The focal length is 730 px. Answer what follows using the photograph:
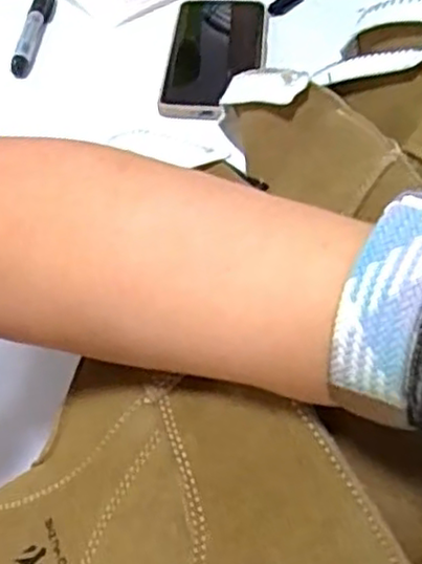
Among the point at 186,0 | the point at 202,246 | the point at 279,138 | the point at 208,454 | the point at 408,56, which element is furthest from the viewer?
the point at 186,0

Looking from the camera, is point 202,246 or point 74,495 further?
point 74,495

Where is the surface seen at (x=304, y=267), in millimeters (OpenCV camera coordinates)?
(27, -4, 223)

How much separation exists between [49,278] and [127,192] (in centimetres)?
4.0

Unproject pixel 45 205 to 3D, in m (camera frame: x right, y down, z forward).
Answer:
(-0.059, -0.027, 0.252)

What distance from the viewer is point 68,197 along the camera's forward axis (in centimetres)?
25.2

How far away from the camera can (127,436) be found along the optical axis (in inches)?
10.87

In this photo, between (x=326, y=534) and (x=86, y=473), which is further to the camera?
(x=86, y=473)

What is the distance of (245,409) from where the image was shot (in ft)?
0.85

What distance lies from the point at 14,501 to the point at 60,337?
80 mm

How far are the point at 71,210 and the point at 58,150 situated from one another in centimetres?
3.3

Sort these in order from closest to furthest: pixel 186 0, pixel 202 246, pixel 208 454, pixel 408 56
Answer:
1. pixel 202 246
2. pixel 208 454
3. pixel 408 56
4. pixel 186 0

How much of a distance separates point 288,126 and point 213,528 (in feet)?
0.64

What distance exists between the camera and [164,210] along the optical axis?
0.24 meters

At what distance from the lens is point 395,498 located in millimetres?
259

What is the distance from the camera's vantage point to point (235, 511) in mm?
249

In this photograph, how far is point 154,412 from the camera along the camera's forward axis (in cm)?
27.3

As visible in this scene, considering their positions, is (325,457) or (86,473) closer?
(325,457)

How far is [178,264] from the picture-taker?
234mm

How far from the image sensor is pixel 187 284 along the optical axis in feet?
0.76

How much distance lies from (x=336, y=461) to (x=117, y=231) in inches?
4.16

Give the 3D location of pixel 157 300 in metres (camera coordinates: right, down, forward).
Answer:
(-0.018, 0.006, 0.234)

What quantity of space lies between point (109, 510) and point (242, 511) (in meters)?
0.05
